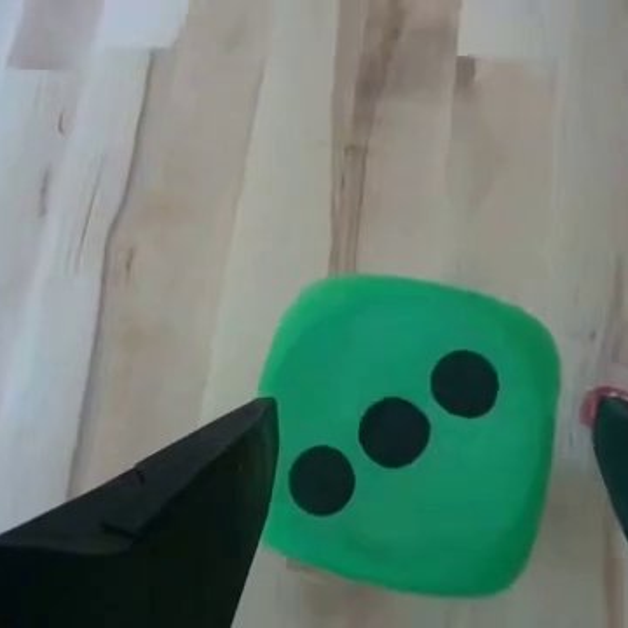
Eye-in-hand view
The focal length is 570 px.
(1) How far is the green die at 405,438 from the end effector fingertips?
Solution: 3.3 cm
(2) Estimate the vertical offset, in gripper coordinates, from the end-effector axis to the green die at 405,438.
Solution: down: 2.0 cm
